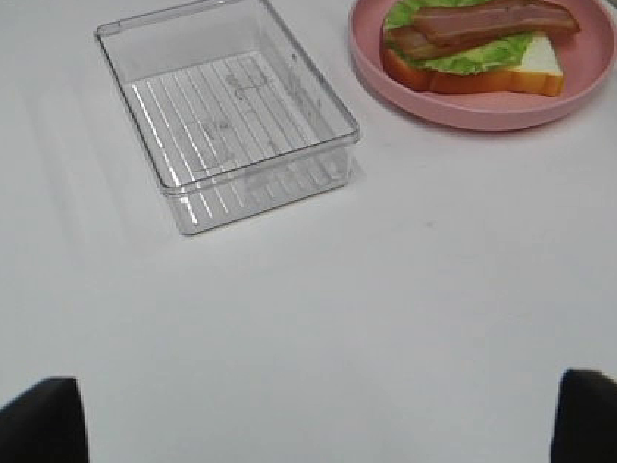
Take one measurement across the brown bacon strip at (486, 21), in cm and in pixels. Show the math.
Physical size ≈ 12.0 cm
Edge pixels: (422, 32), (565, 9)
Size in pixels = √((565 - 422)² + (32 - 9)²) = 145 px
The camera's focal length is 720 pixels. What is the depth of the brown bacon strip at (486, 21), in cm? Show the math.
Distance = focal length × physical size / size in pixels = 720 × 12.0 / 145 = 59.6 cm
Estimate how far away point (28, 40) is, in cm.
61.3
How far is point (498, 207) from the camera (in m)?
0.487
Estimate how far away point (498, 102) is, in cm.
55.2
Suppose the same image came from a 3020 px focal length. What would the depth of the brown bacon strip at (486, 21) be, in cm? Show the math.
Distance = focal length × physical size / size in pixels = 3020 × 12.0 / 145 = 249.9 cm
